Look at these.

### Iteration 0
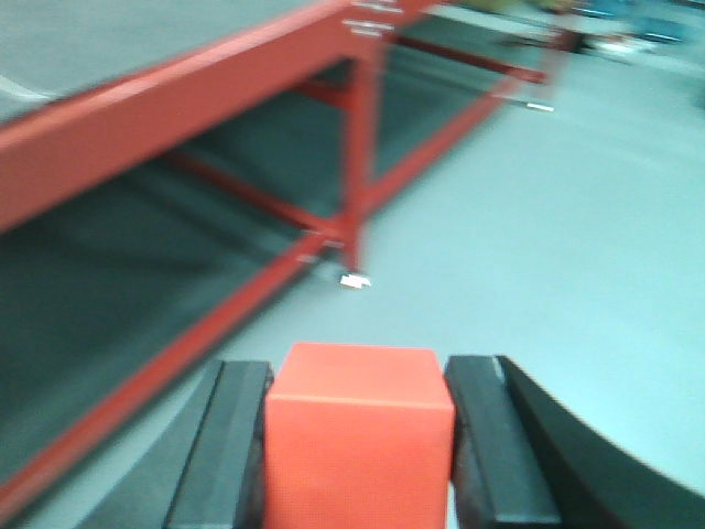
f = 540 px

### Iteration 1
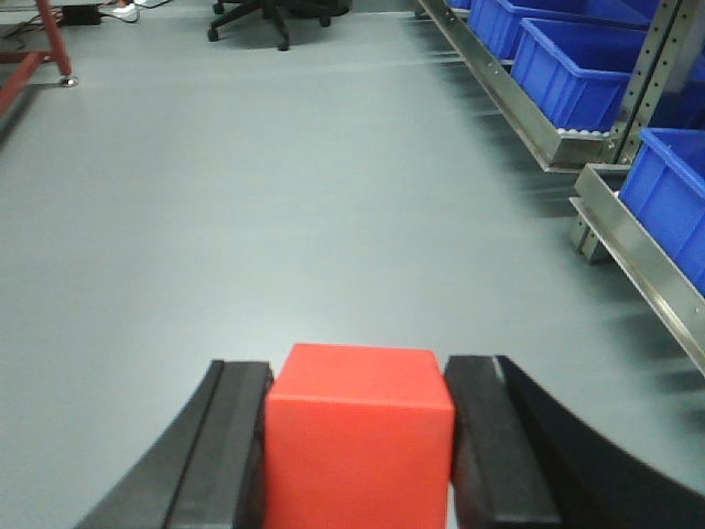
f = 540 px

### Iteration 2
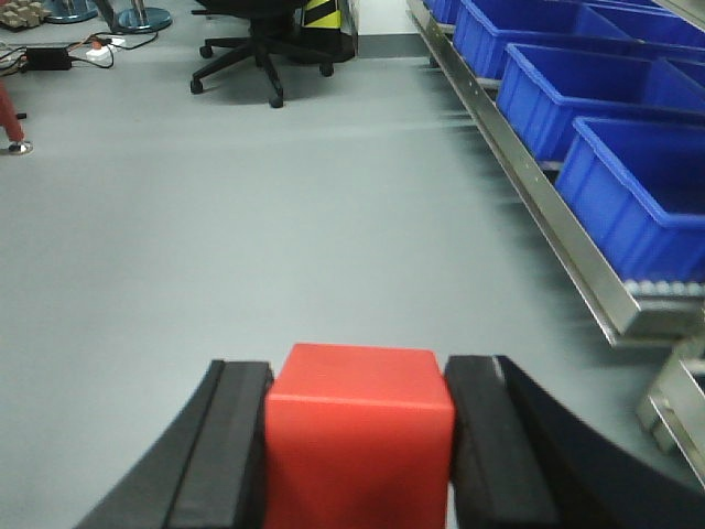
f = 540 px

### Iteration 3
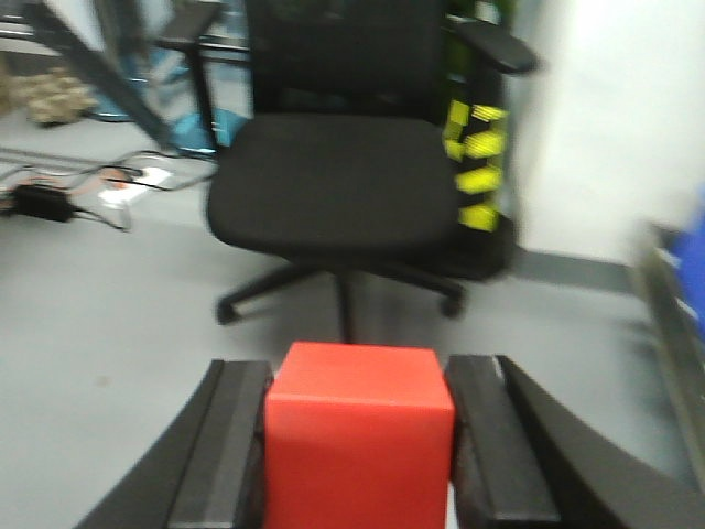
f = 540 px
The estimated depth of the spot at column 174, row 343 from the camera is 1.32 meters.
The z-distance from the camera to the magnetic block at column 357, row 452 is 0.10 meters.
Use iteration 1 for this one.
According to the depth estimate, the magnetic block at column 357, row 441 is 0.10 meters from the camera.
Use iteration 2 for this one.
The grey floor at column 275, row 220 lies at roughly 1.72 meters from the camera.
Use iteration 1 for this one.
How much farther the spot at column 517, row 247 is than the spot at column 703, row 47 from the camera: 0.47 meters.
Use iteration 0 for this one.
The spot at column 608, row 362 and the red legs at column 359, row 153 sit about 0.78 meters from each other.
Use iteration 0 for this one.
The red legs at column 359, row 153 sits 1.26 meters from the camera.
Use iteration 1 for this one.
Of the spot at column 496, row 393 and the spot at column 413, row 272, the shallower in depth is the spot at column 496, row 393.
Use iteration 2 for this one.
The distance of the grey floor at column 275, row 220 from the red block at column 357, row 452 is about 1.64 meters.
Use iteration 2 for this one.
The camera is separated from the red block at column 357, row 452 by 0.11 meters.
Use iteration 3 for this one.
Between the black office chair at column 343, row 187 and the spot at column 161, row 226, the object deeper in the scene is the spot at column 161, row 226.
